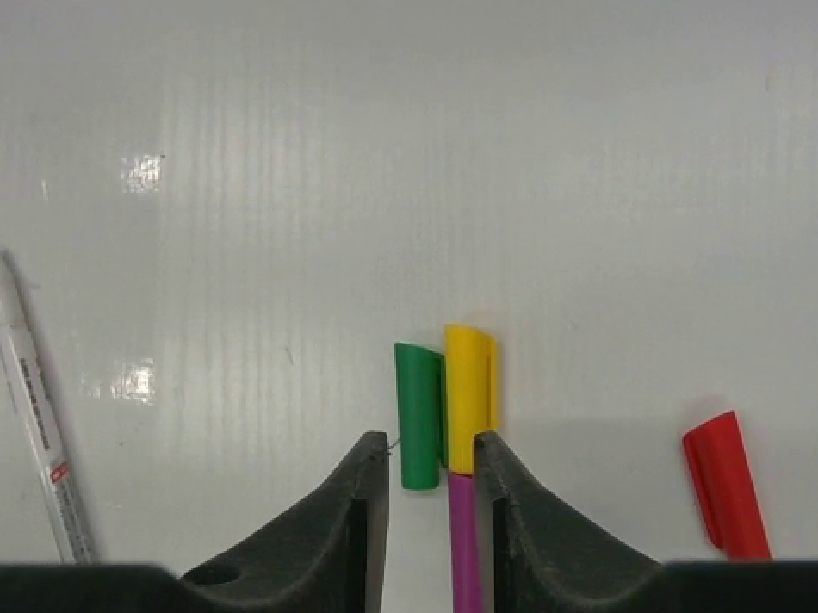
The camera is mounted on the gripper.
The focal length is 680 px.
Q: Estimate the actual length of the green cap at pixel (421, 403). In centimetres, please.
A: Best guess, 4.0 cm.
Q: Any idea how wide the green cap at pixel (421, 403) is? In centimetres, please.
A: Looks like 1.3 cm.
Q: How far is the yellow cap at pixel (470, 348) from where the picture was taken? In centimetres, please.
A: Estimated at 18.7 cm.
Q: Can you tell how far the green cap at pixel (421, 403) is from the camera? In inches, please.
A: 7.5 in, roughly.
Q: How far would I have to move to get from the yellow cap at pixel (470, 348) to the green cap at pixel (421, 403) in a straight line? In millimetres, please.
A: About 21 mm apart.
